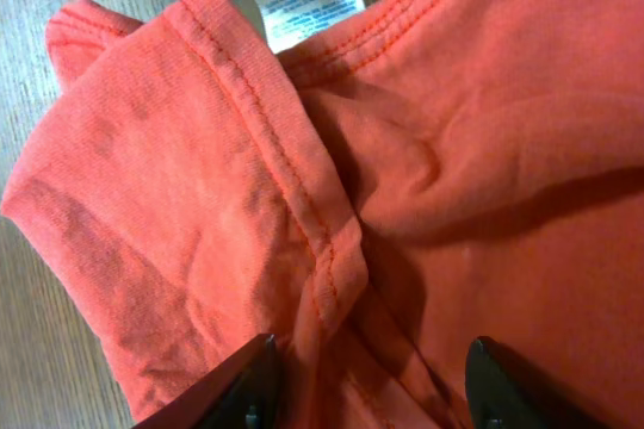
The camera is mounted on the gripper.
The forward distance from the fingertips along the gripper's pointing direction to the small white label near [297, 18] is 60 mm.
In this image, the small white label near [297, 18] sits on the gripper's left.
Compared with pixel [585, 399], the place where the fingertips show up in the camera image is higher.
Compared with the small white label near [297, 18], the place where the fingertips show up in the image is lower.
